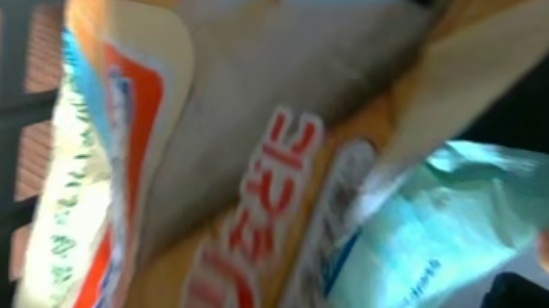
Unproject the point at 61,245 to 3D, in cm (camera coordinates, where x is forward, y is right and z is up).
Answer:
(12.6, -5.1, -2.2)

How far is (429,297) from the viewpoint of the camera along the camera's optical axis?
4.66 inches

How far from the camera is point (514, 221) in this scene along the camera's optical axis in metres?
0.115

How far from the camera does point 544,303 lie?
86 mm

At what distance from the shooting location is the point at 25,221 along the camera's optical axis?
0.167 meters

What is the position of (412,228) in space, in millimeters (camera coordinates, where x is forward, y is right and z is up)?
(114, 27, -15)

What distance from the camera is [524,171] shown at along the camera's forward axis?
0.116 meters

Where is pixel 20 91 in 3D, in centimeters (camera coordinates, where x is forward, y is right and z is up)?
(14.1, -6.9, 1.7)

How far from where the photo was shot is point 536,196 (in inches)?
4.53

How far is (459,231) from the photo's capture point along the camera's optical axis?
0.114 metres

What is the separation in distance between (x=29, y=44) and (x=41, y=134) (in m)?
0.030

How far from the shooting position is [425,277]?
0.379 ft

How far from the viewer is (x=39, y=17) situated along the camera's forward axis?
0.446 feet
